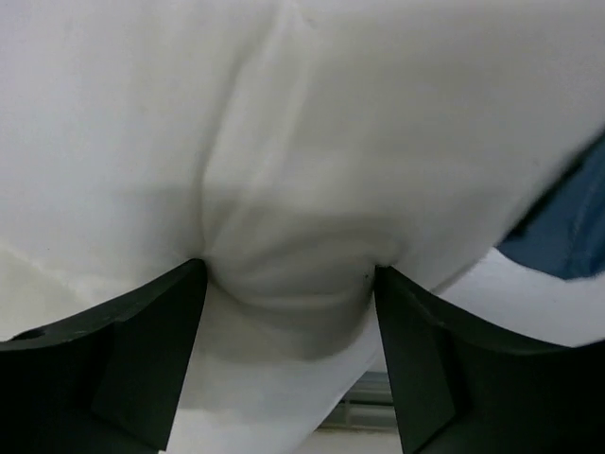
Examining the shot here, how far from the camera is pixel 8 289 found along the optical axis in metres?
0.160

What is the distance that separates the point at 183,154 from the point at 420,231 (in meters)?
0.093

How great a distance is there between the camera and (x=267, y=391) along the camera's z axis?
17.0 cm

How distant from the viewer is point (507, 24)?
0.118 metres

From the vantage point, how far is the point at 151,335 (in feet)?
0.335

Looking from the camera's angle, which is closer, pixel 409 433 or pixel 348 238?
pixel 409 433

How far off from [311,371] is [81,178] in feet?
0.408

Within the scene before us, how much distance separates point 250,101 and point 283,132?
1.6 centimetres

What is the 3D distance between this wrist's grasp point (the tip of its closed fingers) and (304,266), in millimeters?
7

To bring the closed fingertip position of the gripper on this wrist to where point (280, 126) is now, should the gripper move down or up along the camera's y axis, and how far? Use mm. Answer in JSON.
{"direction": "up", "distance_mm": 53}

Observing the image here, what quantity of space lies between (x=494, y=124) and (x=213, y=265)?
0.119 m

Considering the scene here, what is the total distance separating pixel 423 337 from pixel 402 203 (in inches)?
2.41

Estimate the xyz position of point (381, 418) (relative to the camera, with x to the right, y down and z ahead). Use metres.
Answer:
(0.054, 0.129, 0.252)

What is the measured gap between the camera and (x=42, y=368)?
0.195 feet

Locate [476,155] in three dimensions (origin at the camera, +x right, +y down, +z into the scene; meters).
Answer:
(0.064, -0.027, 0.135)

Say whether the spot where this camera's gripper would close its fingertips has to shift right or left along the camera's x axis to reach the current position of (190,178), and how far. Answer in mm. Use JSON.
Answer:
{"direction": "left", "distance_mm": 35}

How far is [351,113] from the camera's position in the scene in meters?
0.129

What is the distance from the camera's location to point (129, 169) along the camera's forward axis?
0.137 metres

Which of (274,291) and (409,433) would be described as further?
(274,291)

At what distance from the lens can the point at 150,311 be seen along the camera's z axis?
101 millimetres

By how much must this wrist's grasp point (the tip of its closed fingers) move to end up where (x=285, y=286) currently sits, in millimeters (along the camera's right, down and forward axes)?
(-1, 6, 3)

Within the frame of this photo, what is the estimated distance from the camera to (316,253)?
5.76 inches

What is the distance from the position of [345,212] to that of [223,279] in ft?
0.189

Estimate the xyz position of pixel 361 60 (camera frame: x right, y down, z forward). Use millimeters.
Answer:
(20, -57, 123)
